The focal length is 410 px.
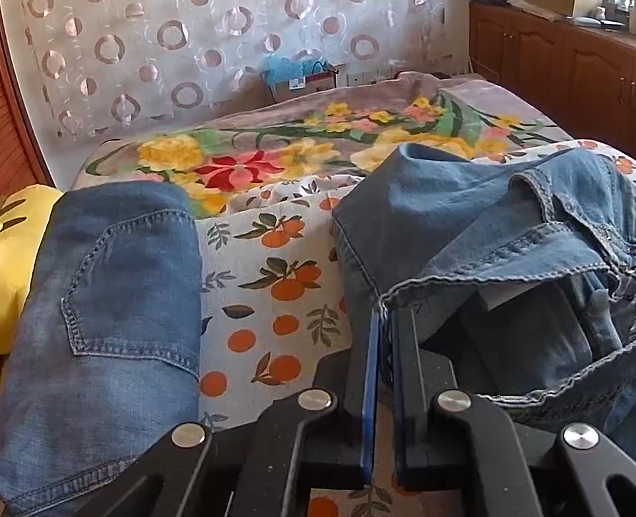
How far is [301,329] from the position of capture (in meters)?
0.261

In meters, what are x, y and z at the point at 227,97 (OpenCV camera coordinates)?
(-0.463, -0.766, 1.843)

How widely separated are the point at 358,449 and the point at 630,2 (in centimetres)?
200.5

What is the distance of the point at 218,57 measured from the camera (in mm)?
1711

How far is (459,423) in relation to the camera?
0.068 m

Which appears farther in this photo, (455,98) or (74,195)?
(455,98)

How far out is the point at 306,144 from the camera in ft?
3.403

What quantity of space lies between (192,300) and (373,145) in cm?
81.9

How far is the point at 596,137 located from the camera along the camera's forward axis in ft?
4.241

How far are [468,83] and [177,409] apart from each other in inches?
57.41

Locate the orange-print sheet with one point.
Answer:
[277,281]

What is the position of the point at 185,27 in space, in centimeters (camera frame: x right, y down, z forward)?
(-65.3, -102.5, 158.2)

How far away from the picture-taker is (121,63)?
5.256 feet

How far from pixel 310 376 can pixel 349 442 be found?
0.167 meters

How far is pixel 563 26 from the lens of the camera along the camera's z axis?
1.237 meters

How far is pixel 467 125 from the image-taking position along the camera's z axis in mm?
1034

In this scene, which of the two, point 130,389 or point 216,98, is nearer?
point 130,389

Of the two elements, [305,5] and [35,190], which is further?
[305,5]

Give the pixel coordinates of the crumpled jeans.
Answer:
(547, 268)
